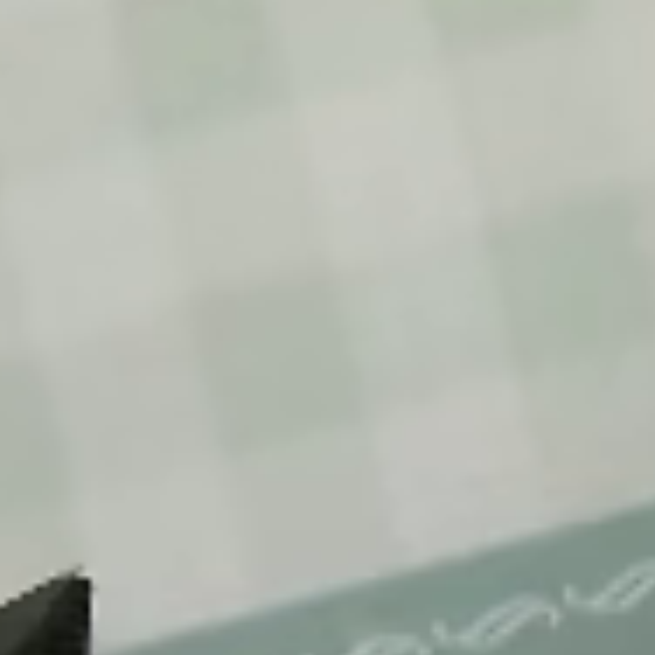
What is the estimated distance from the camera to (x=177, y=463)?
1.417 ft

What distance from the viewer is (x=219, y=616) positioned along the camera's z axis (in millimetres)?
432

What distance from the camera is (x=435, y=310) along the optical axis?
1.401ft

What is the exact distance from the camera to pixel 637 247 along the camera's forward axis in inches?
16.67

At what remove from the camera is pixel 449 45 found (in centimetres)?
42.3

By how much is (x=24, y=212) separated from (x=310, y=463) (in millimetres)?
97

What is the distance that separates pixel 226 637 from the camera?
43.2 cm

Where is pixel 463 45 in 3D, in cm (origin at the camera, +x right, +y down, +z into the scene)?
(3.4, -7.1, 42.3)

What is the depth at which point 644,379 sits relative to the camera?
425 millimetres

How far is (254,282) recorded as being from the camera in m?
0.429

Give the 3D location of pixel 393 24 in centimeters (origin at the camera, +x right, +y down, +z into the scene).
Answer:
(1.7, -7.6, 42.3)

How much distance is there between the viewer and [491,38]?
0.422 metres

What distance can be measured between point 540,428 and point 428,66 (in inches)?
3.79

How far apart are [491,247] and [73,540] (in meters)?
0.131

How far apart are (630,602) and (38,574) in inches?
6.00

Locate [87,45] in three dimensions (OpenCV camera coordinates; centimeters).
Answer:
(-6.0, -7.1, 42.9)

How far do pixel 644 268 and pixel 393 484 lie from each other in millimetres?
85
